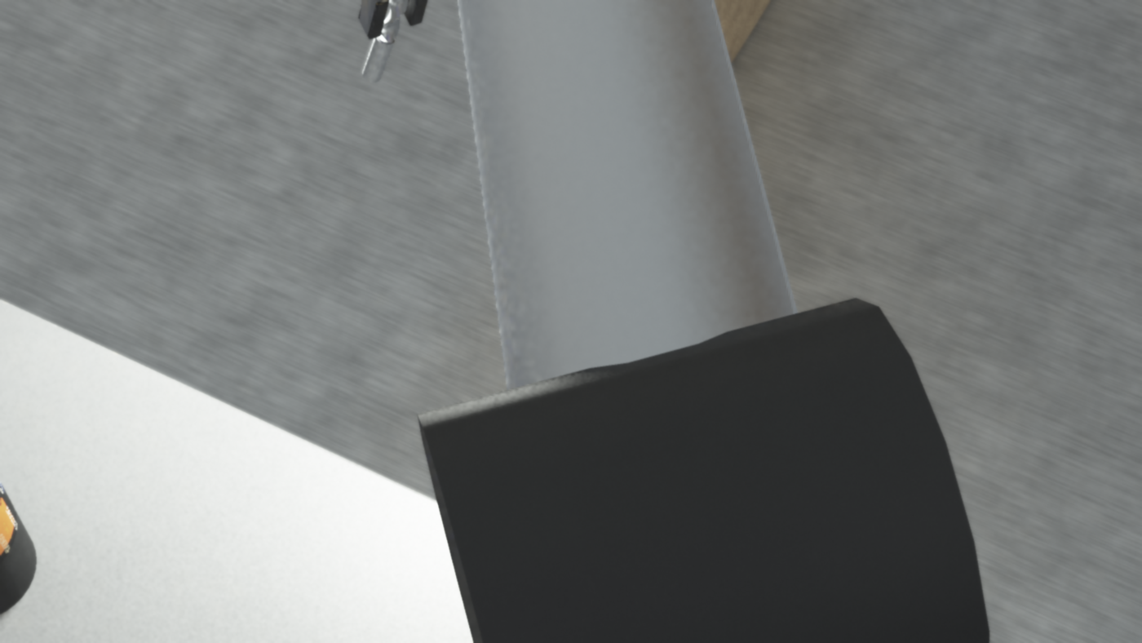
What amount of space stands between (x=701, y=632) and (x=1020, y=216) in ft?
6.59

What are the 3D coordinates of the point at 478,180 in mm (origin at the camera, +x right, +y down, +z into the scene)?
(-94, -142, 2450)

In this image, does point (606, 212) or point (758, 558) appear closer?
point (758, 558)

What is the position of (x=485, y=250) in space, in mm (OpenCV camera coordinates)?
(-84, -71, 2405)

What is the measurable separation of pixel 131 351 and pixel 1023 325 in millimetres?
863

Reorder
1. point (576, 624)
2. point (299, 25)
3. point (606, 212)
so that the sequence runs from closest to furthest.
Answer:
point (576, 624) → point (606, 212) → point (299, 25)

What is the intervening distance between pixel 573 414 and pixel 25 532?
80.5 centimetres

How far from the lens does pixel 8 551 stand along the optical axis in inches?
46.31

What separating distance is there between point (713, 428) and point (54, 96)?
86.06 inches

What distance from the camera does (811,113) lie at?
2.47m

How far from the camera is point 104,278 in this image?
241.3 cm

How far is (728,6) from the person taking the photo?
7.931 ft

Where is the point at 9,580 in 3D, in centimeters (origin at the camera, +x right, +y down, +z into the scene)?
(-27.5, 12.7, 119.0)

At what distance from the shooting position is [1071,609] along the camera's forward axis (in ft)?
7.10

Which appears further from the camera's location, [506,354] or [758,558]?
[506,354]

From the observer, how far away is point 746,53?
251.6 cm

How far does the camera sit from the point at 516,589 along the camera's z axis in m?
0.43

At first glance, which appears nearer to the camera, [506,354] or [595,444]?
[595,444]

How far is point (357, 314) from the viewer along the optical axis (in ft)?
7.79

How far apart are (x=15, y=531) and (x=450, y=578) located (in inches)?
8.40

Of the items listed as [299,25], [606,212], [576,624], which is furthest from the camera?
[299,25]

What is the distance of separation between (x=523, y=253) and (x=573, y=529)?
9.9 centimetres

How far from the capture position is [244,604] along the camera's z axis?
119.9cm
